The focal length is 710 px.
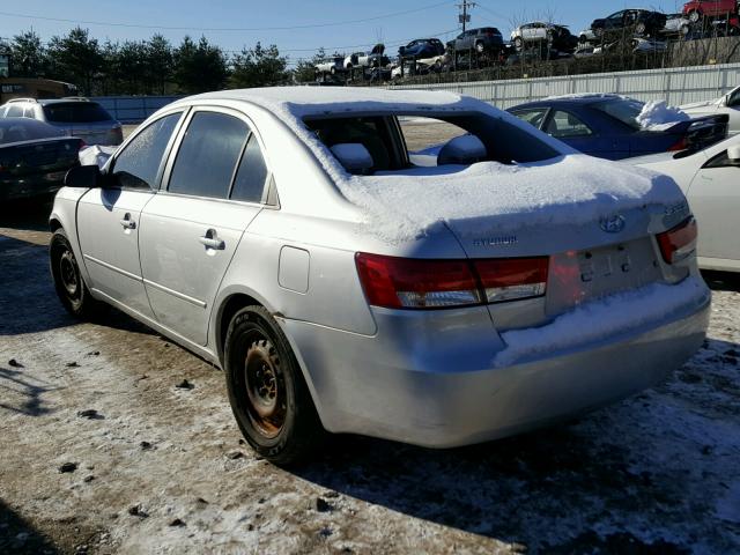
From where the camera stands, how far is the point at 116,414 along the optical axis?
383 cm

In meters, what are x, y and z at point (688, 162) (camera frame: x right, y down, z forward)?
(2.60, -0.94, 5.82)

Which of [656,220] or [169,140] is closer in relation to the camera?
[656,220]

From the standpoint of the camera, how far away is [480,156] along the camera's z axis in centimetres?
384

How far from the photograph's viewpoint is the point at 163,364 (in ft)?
15.0

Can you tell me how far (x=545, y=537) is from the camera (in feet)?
8.66

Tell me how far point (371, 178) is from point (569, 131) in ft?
21.3

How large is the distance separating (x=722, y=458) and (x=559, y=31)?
40.1 meters

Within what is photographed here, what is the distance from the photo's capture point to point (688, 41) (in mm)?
32281

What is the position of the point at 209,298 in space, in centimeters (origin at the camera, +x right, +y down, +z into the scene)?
(-77, 10, 341)

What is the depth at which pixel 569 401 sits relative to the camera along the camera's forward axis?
8.63 feet

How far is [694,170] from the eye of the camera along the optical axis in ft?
18.8

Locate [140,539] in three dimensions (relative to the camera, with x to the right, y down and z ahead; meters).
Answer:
(-0.88, 1.00, 2.73)

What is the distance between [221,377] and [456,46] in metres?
43.5

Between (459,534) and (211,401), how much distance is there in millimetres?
1796

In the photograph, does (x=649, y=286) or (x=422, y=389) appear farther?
(x=649, y=286)

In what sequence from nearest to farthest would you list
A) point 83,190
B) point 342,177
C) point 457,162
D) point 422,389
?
point 422,389, point 342,177, point 457,162, point 83,190

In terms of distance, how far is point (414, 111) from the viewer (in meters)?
3.71

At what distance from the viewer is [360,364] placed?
2.58 m

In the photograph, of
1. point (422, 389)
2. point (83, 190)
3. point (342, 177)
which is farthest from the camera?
point (83, 190)

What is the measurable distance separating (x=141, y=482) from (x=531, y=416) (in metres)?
1.72

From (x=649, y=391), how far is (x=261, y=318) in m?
2.18

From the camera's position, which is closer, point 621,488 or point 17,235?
point 621,488
